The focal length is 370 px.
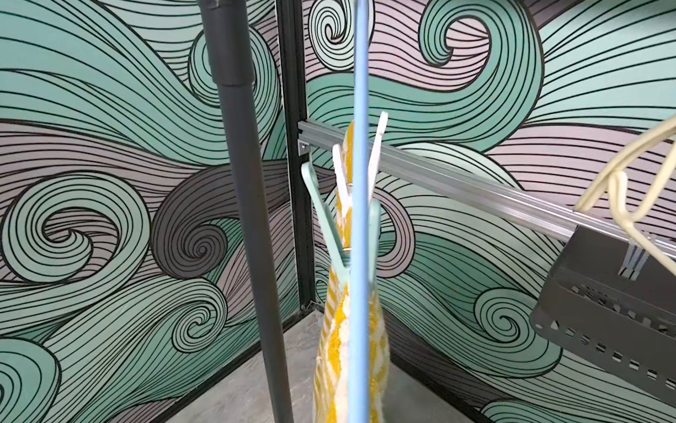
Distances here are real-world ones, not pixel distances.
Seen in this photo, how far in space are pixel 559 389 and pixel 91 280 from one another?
701 millimetres

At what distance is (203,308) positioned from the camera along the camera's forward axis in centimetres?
69.2

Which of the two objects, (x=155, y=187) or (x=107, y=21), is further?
(x=155, y=187)

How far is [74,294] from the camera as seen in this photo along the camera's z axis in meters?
0.511

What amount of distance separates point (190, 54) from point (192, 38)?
0.018 m

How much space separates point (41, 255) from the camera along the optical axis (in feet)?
1.535

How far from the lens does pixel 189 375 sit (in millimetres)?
711

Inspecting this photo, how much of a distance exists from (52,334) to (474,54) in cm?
65.0

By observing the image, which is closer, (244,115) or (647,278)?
(244,115)

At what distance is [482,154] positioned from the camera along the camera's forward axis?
1.672ft

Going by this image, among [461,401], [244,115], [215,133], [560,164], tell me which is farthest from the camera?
[461,401]

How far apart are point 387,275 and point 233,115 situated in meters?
0.519

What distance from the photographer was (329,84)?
25.60 inches

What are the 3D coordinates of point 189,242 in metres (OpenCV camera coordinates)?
(-0.248, 0.052, 0.628)

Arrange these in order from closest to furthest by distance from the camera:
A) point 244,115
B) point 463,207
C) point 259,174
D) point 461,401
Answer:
point 244,115 → point 259,174 → point 463,207 → point 461,401

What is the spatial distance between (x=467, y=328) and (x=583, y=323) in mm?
310

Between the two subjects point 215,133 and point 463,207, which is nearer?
point 463,207

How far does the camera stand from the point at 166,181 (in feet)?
1.857

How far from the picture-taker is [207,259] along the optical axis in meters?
0.668

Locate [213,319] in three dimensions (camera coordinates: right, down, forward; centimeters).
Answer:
(-24.3, 20.0, 71.8)

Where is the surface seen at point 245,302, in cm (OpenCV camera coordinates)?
(-19.3, 18.2, 77.5)

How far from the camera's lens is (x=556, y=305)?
0.338m

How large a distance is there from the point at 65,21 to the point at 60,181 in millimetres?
163
